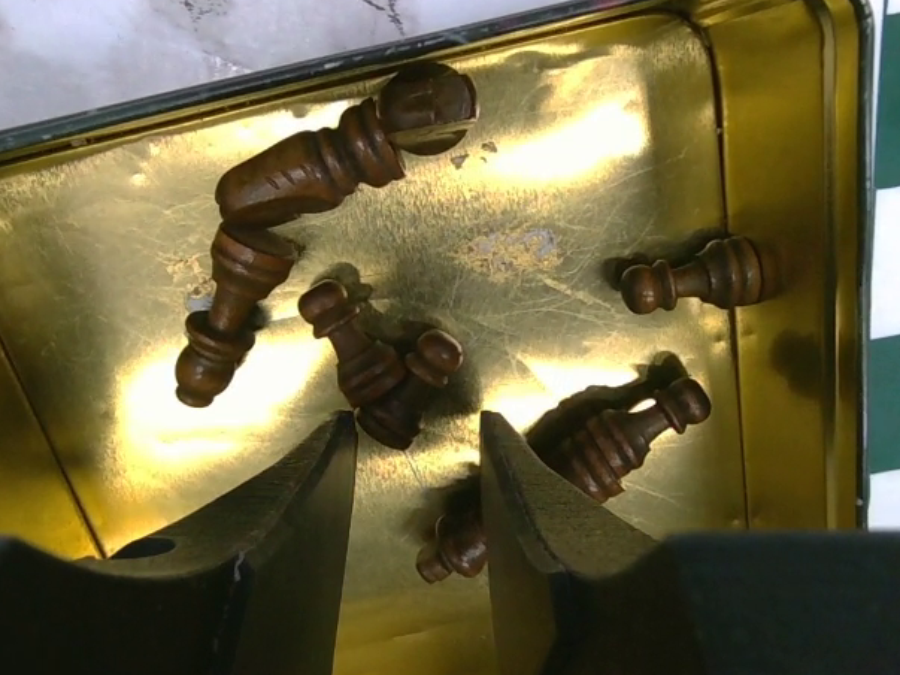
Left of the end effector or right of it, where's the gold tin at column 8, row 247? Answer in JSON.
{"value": "left"}
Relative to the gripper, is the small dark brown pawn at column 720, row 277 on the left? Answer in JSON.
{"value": false}
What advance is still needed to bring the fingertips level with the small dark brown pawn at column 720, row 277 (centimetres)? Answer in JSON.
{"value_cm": 1.7}
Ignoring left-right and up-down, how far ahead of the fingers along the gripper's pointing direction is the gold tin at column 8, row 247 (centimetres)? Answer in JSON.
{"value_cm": 2.7}
